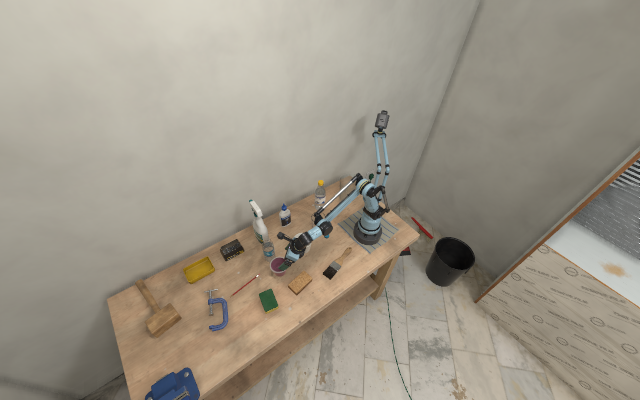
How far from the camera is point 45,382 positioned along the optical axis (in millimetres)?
1390

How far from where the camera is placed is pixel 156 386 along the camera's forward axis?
100.1 centimetres

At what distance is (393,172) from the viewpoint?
2352 mm

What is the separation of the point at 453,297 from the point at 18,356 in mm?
2630

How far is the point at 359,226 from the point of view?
4.919 feet

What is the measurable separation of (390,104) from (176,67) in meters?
1.242

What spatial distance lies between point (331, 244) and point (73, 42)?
1256 millimetres

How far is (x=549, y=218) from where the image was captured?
183.7 centimetres

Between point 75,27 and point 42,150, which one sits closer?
point 75,27

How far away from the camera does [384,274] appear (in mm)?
1909

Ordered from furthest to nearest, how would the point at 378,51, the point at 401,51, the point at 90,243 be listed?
the point at 401,51, the point at 378,51, the point at 90,243

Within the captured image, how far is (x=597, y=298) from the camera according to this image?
1484 mm

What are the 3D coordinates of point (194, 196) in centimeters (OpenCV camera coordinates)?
(-56.7, -1.6, 124.6)

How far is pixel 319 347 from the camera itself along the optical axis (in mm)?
1974

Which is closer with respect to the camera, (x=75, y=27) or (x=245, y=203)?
(x=75, y=27)

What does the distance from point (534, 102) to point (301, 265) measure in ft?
5.428

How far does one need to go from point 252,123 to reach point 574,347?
230.2cm

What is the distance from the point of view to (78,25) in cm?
70.2

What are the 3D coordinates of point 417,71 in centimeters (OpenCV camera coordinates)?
(59.6, -78.5, 168.6)

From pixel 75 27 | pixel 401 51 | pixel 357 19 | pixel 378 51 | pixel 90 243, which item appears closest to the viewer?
pixel 75 27

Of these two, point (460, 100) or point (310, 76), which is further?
point (460, 100)

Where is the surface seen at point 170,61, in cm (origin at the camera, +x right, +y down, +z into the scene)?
(-47.2, -43.7, 87.1)

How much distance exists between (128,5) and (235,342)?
1.217 meters
